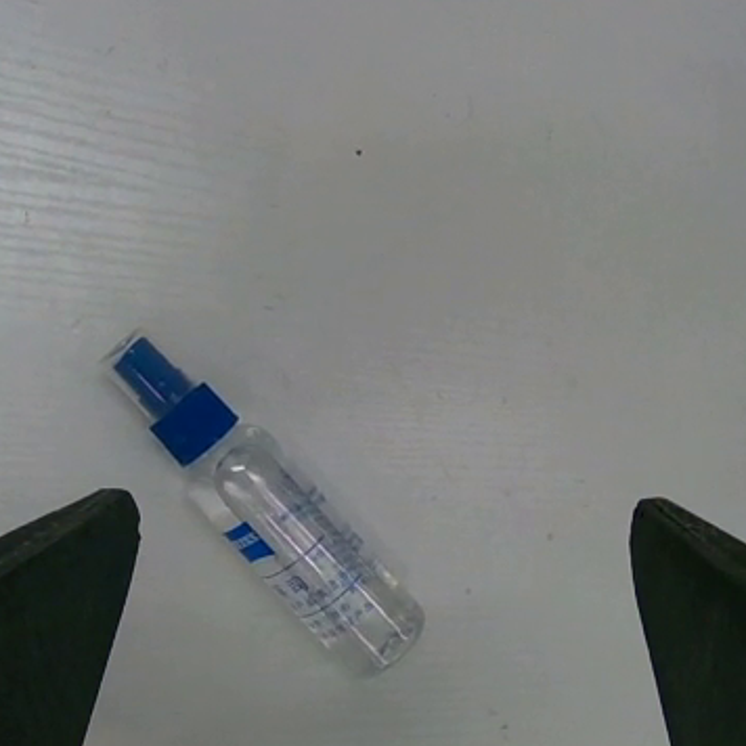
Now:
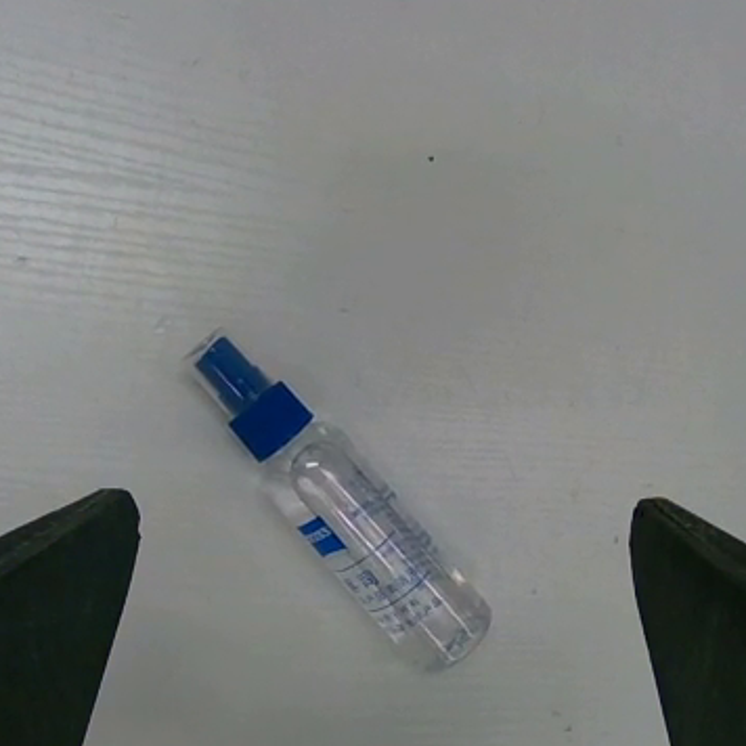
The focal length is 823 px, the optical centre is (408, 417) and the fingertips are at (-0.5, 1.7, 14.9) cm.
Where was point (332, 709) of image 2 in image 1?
[263, 717]
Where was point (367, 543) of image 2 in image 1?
[296, 548]
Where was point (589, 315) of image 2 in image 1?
[521, 312]
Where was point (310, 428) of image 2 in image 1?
[235, 430]
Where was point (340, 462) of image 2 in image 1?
[267, 465]
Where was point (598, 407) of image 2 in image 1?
[530, 405]
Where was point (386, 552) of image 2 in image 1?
[316, 556]
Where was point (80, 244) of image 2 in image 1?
out of view
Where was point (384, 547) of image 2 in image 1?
[314, 552]
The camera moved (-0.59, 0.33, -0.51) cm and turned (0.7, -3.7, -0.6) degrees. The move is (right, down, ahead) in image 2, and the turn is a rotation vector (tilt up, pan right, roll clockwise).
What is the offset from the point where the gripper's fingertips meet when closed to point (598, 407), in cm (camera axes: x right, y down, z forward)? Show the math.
In image 1: (530, 405)
Lens distortion: small
Without the rotation = (530, 405) rotated by (-0.7, 3.7, 0.6) degrees = (585, 417)
Shift in x = 585 - 598 = -13 px
Pixels from centre = 585 - 408 = 177 px
Depth = (focal length * move right - pixels from centre * move ahead) / shift = (823 * (-0.59) - 177 * (-0.51)) / (-13) = (-485.57 - (-90.27)) / (-13) = -395.3 / (-13) = 30.4 cm
Right of the camera = (x - centre x) * depth / focal length = (598 - 408) * 30.4 / 823 = 7.0 cm
Down from the camera = (y - centre y) * depth / focal length = (407 - 417) * 30.4 / 823 = -0.4 cm
From the fingertips = (right, down, depth) - fingertips = (7.0, -0.4, 30.4) - (-0.5, 1.7, 14.9) = (7.5, -2.1, 15.5) cm
If I closed now, would that point be between the fingertips? no
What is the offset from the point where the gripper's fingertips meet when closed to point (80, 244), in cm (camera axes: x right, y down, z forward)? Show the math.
In image 1: out of view, so can't triangulate
Depth: about 25.6 cm
Right of the camera = (x - centre x) * depth / focal length = (80 - 408) * 25.6 / 823 = -10.2 cm
Down from the camera = (y - centre y) * depth / focal length = (244 - 417) * 25.6 / 823 = -5.4 cm
From the fingertips = (right, down, depth) - fingertips = (-10.2, -5.4, 25.6) - (-0.5, 1.7, 14.9) = (-9.7, -7.1, 10.7) cm
If I closed now, would that point be between the fingertips? no
